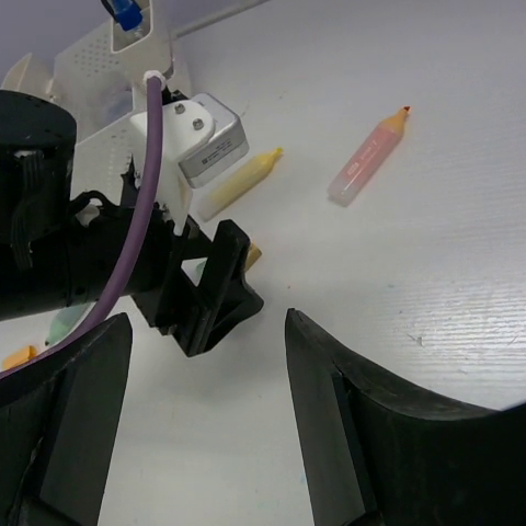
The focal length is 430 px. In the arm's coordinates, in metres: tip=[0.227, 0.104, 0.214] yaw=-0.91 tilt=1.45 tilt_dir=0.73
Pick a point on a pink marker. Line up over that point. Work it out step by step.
Pink marker: at (389, 132)
Spot straight below the gripper: (353, 425)
Error right in the image ≈ 0.075 m
Error up in the image ≈ 0.230 m
Image right, in the arm's axes = (cos(yaw), sin(yaw)) = (cos(-0.91), sin(-0.91)) = (0.614, -0.790)
Image up, in the arm's axes = (-sin(yaw), cos(yaw)) = (0.790, 0.614)
Move = error right * image right + error up * image up = 0.075 * (0.614, -0.790) + 0.230 * (0.790, 0.614) = (0.228, 0.082) m
Goal = tip + move = (0.227, 0.104) + (0.228, 0.082) = (0.455, 0.186) m
Length of the move = sqrt(0.228^2 + 0.082^2) = 0.242 m
Lined up already (within 0.02 m)? 0.242 >= 0.02, so no
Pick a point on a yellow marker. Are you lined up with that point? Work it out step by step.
Yellow marker: at (260, 164)
Spot straight below the gripper: (353, 425)
Error right in the image ≈ -0.046 m
Error up in the image ≈ 0.246 m
Image right, in the arm's axes = (cos(yaw), sin(yaw)) = (cos(-0.91), sin(-0.91)) = (0.614, -0.790)
Image up, in the arm's axes = (-sin(yaw), cos(yaw)) = (0.790, 0.614)
Move = error right * image right + error up * image up = -0.046 * (0.614, -0.790) + 0.246 * (0.790, 0.614) = (0.166, 0.187) m
Goal = tip + move = (0.227, 0.104) + (0.166, 0.187) = (0.393, 0.291) m
Length of the move = sqrt(0.166^2 + 0.187^2) = 0.250 m
Lined up (within 0.02 m)? 0.250 >= 0.02, so no
